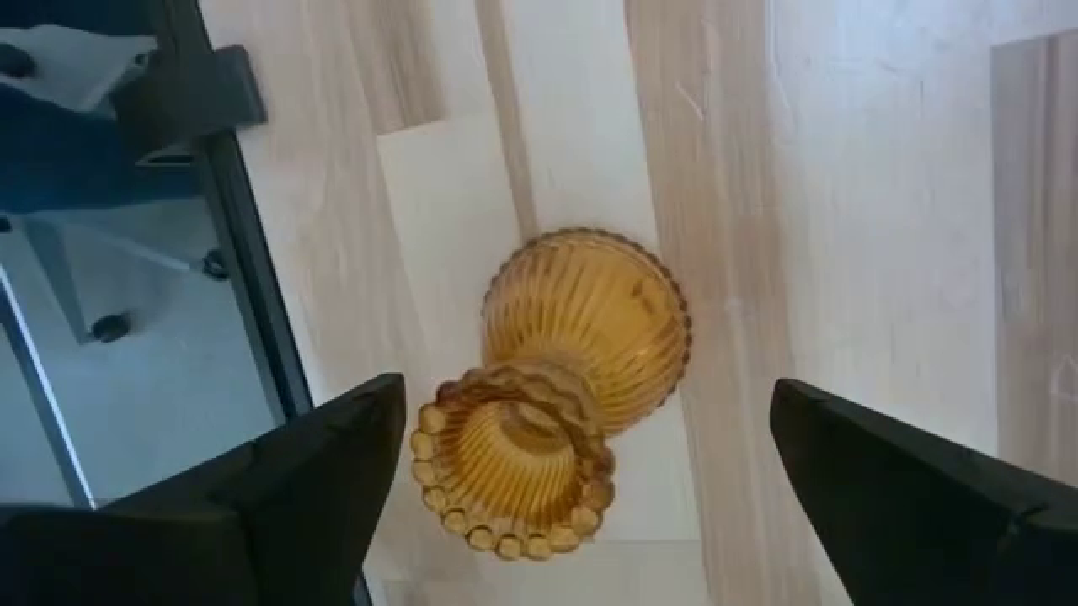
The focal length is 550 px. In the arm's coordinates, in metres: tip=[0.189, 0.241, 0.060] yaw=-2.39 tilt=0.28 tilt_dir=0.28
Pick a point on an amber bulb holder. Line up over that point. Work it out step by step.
Amber bulb holder: at (585, 312)
Going straight down, the gripper lands at: (609, 352)
Gap right in the picture ~ -0.007 m
Gap up in the picture ~ 0.008 m
Picture right, in the arm's axes = (cos(yaw), sin(yaw)) = (cos(-2.39), sin(-2.39)) = (-0.731, -0.683)
Picture up, in the arm's axes = (-sin(yaw), cos(yaw)) = (0.683, -0.731)
Move = gap right * picture right + gap up * picture up = -0.007 * (-0.731, -0.683) + 0.008 * (0.683, -0.731) = (0.011, -0.001) m
Goal = tip + move = (0.189, 0.241) + (0.011, -0.001) = (0.200, 0.240) m
Distance to move = sqrt(0.011**2 + (-0.001)**2) = 0.011 m
Already lined up (within 0.02 m)? 0.011 < 0.02, so yes
